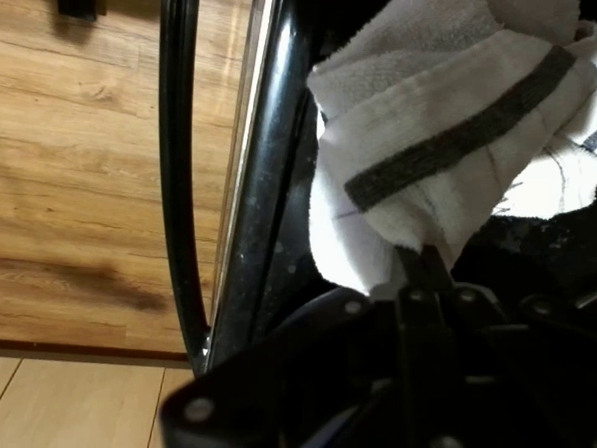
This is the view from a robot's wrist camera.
* **pixel of the towel:** [451, 124]
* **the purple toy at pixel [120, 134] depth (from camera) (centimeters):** Purple toy not found.
* **Euclidean point [484, 109]–point [137, 84] (centimeters):** 114
